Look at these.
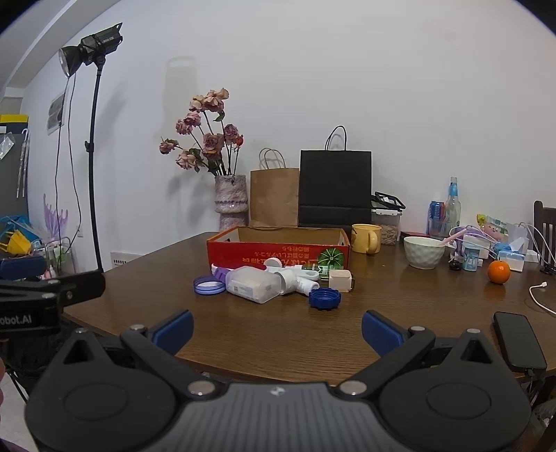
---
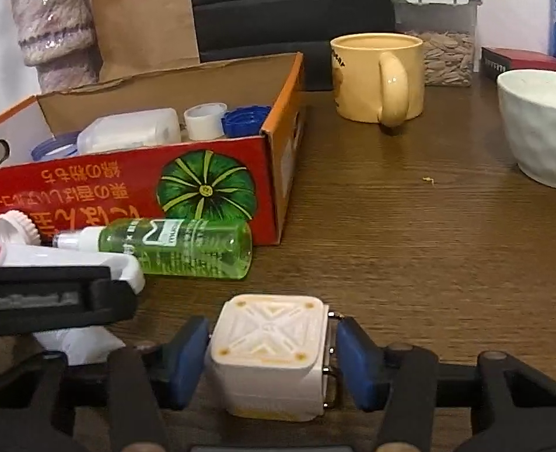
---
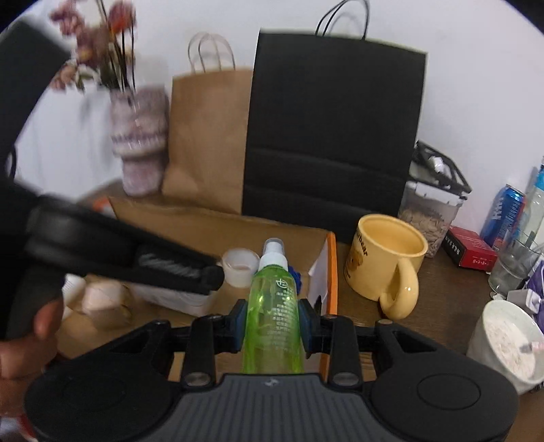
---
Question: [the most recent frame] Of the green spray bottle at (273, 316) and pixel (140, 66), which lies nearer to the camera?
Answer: green spray bottle at (273, 316)

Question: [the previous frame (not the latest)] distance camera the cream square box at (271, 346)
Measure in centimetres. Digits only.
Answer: 13.0

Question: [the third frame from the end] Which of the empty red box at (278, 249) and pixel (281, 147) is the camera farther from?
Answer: pixel (281, 147)

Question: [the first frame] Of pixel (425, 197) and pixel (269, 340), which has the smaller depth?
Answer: pixel (269, 340)

